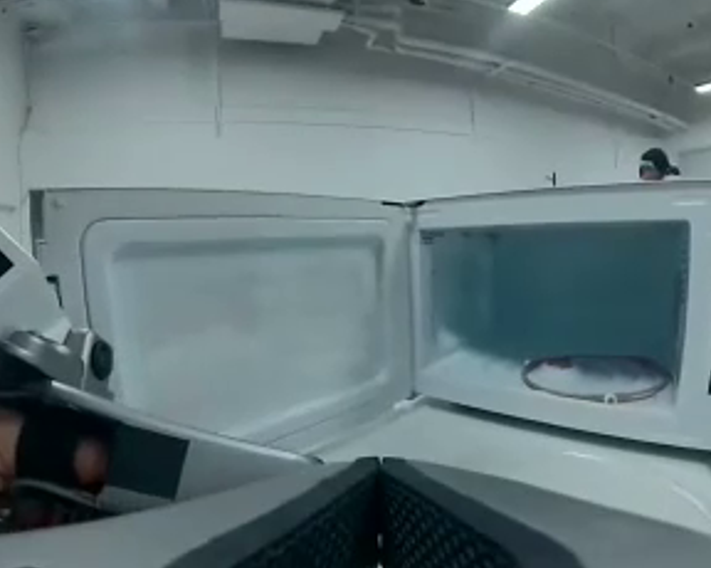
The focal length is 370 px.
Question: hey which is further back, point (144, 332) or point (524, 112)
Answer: point (524, 112)

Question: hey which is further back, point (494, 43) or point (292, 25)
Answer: point (494, 43)

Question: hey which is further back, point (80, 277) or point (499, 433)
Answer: point (499, 433)

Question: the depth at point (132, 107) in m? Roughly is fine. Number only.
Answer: 2.8

